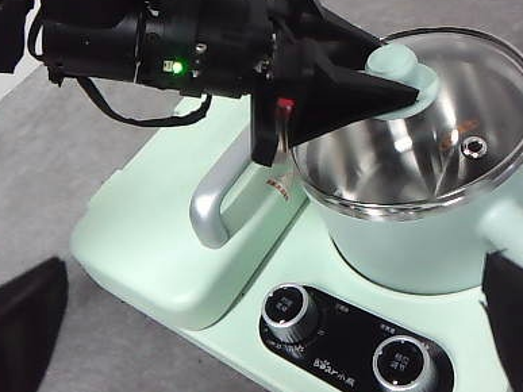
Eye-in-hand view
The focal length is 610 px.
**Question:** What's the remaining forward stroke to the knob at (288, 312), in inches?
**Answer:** 8.6 in

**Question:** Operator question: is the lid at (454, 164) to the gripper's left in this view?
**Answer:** no

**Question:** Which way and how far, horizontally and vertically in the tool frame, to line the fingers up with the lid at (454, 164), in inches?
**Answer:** 4.2 in right / 3.0 in down

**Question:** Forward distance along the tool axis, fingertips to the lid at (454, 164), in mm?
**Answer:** 222 mm

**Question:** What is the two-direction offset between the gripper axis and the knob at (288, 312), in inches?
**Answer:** 0.3 in right / 7.1 in down

